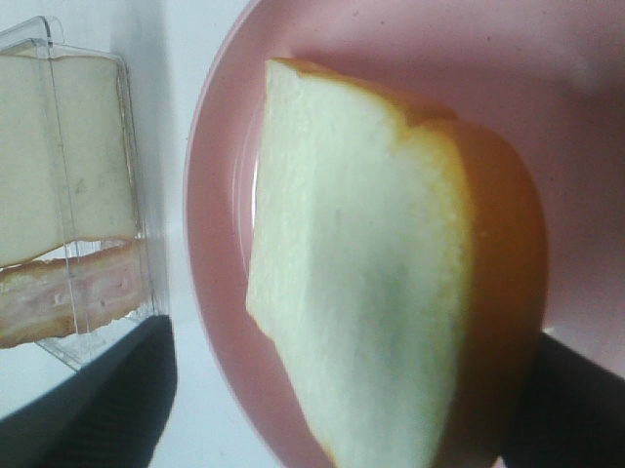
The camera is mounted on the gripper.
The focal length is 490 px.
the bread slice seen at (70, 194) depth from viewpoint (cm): 26.1
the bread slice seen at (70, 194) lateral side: left
